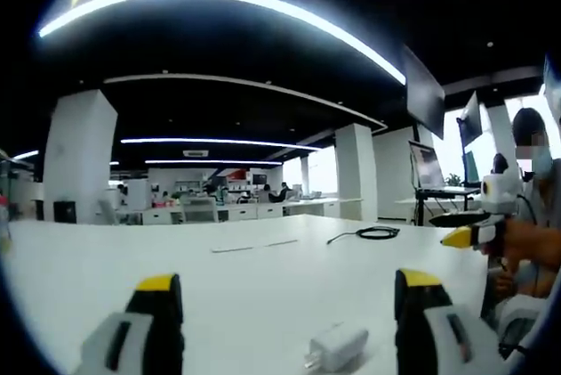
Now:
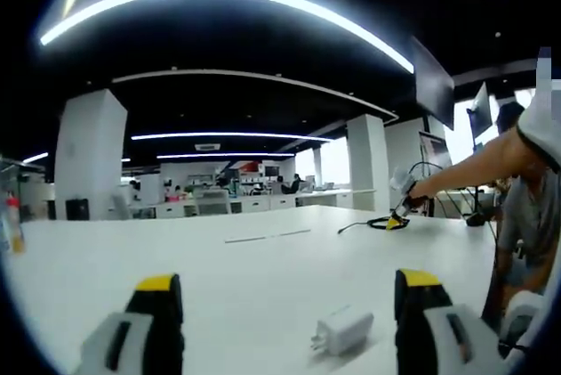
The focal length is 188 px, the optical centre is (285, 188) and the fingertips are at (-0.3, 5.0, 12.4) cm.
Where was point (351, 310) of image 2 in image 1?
[345, 326]
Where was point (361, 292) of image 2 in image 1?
[353, 306]
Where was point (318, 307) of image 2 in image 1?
[310, 322]
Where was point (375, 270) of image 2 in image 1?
[367, 282]
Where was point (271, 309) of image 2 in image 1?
[261, 325]
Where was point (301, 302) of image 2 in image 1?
[292, 317]
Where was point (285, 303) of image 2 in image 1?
[276, 318]
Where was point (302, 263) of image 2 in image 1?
[291, 275]
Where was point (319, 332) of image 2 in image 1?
[313, 350]
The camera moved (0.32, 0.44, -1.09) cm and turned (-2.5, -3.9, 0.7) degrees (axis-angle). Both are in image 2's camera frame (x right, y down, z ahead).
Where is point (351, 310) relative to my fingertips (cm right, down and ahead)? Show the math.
Same point in image 1: (345, 326)
Lens distortion: too large to triangulate
Depth by eye ≈ 14.4 cm
Right of the camera ≈ 6.4 cm
Down from the camera ≈ 11.7 cm
From the fingertips = (right, down, depth) − fingertips = (6.4, 11.7, 14.4) − (-0.3, 5.0, 12.4) = (6.7, 6.7, 2.0) cm
Is that point where the fingertips would close? no
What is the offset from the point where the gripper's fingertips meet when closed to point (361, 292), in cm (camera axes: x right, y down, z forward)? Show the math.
Same point in image 1: (353, 306)
Lens distortion: too large to triangulate
Depth by eye ≈ 22.3 cm
Right of the camera ≈ 11.0 cm
Down from the camera ≈ 15.0 cm
From the fingertips = (right, down, depth) − fingertips = (11.0, 15.0, 22.3) − (-0.3, 5.0, 12.4) = (11.3, 10.0, 9.9) cm
Is that point where the fingertips would close? no
